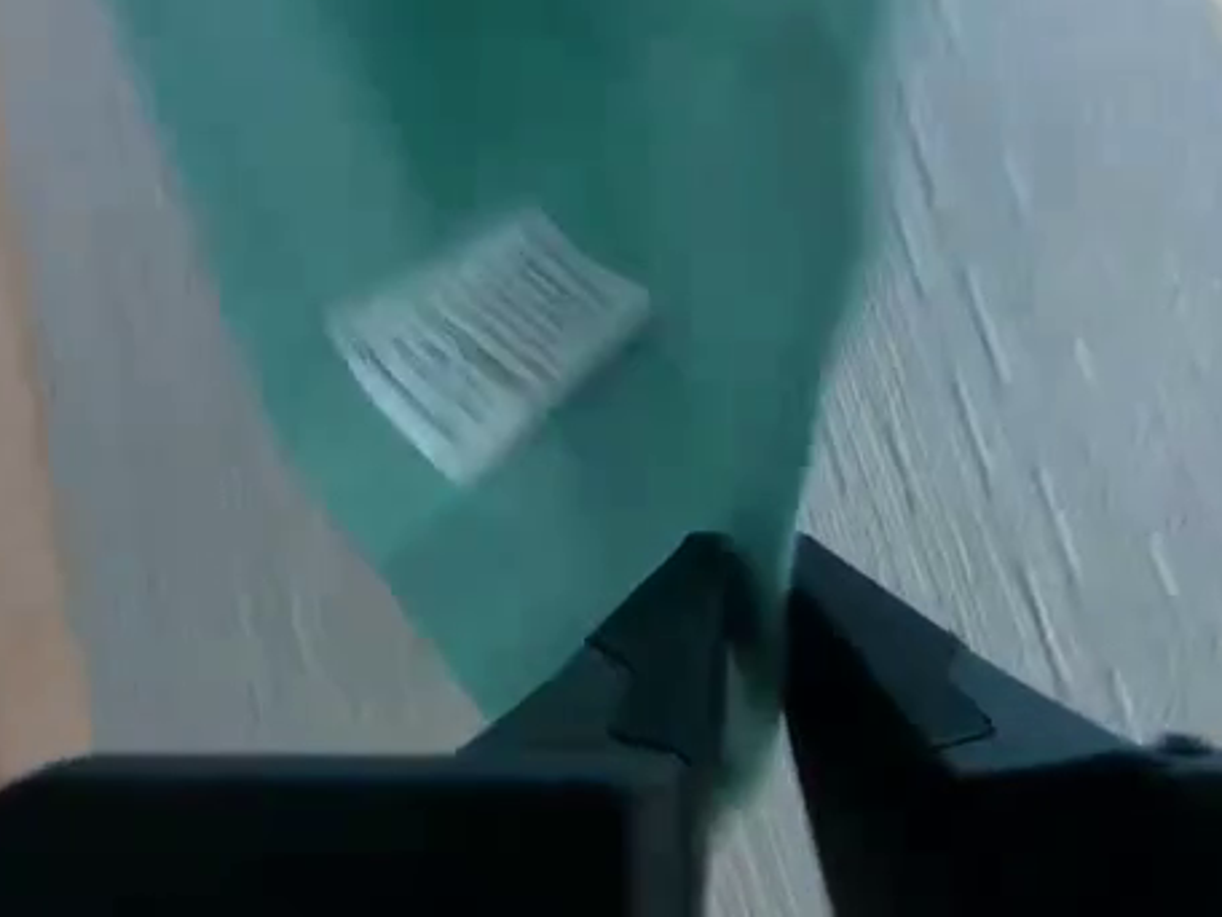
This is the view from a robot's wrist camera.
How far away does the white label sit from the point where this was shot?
0.236 metres
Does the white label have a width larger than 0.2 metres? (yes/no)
no
